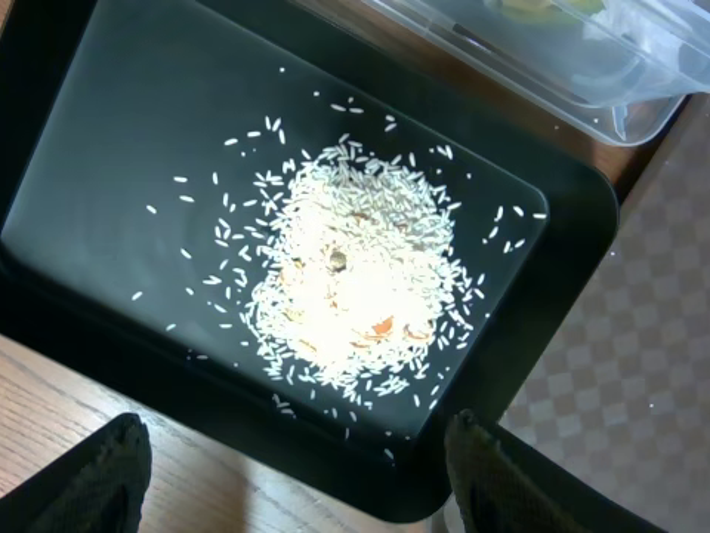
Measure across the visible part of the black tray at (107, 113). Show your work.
Physical span ≈ 18.8 cm
Edges: (167, 413), (354, 39)
Span in the image = √((354 - 167)² + (413 - 39)²) = 418 px
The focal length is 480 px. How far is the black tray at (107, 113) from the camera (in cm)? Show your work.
Distance = focal length · physical span / span in the image = 480 · 18.8 / 418 = 21.6 cm
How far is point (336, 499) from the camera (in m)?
0.224
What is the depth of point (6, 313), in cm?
23.4
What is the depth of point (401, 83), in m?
0.217
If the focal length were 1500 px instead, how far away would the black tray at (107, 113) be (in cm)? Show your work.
Distance = focal length · physical span / span in the image = 1500 · 18.8 / 418 = 67.5 cm
